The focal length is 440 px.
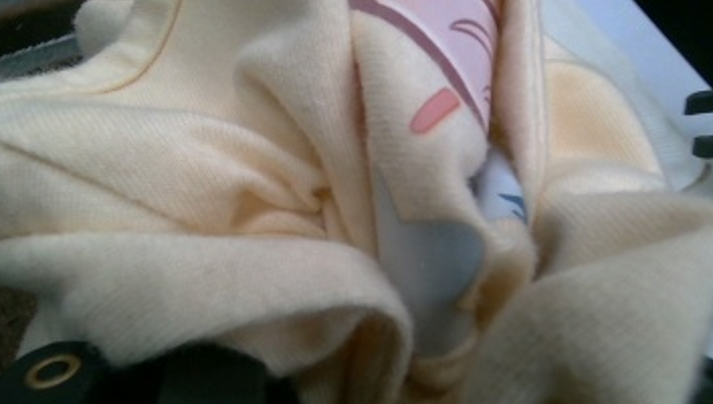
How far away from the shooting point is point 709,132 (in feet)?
1.72

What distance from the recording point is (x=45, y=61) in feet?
1.11

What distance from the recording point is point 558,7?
1.801 ft

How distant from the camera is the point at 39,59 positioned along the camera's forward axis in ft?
1.10

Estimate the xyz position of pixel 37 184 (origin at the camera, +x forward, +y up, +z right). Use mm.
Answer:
(74, 3, -56)

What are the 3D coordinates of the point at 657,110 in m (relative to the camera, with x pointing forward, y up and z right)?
(0.518, 0.106, 0.345)

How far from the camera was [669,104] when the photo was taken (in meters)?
0.53

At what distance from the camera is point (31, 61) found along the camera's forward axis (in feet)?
1.10

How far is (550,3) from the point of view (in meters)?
0.55

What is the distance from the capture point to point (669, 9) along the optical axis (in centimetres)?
60.6

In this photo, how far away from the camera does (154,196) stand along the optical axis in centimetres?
7.6
